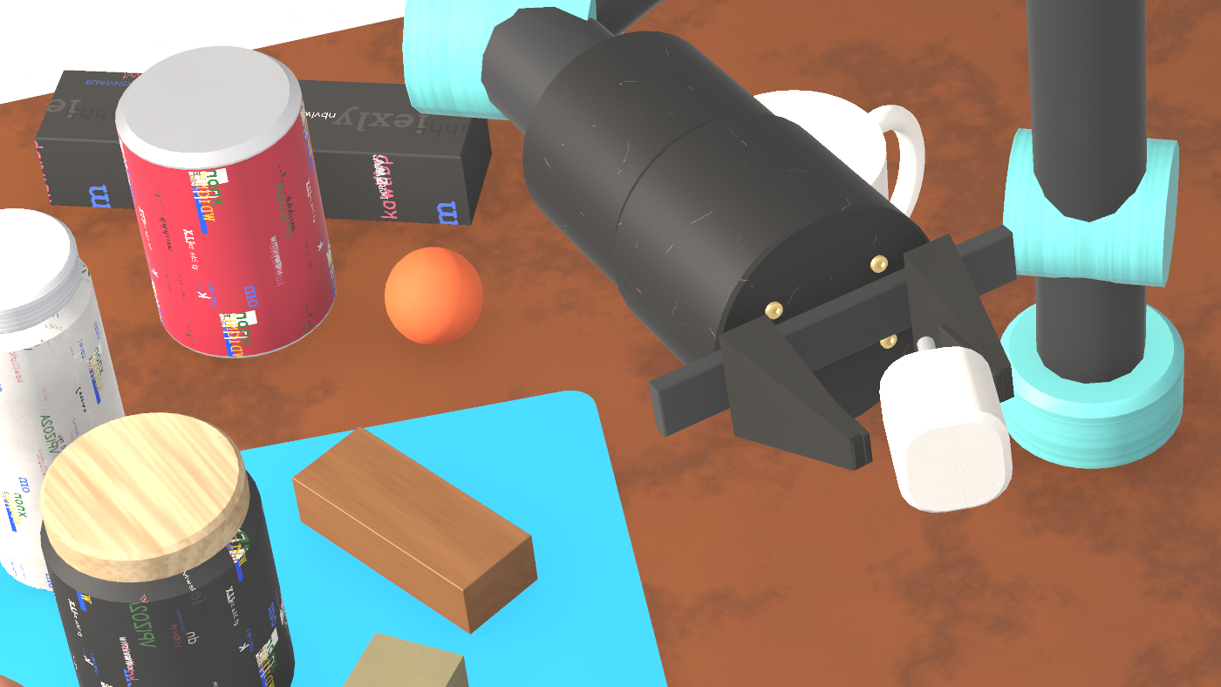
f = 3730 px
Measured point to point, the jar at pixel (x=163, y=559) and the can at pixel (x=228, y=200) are 0.2m apart.
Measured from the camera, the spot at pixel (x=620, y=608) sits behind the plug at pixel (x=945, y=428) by 0.4m.
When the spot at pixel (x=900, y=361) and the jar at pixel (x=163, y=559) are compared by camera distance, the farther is the jar at pixel (x=163, y=559).
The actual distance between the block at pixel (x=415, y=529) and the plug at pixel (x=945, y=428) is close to 0.5m.
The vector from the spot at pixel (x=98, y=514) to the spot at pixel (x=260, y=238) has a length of 0.2m.
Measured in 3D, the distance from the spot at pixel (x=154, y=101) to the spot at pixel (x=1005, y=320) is 0.3m.
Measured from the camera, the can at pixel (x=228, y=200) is 1.5m away.
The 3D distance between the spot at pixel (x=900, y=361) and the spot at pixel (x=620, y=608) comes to 0.4m.
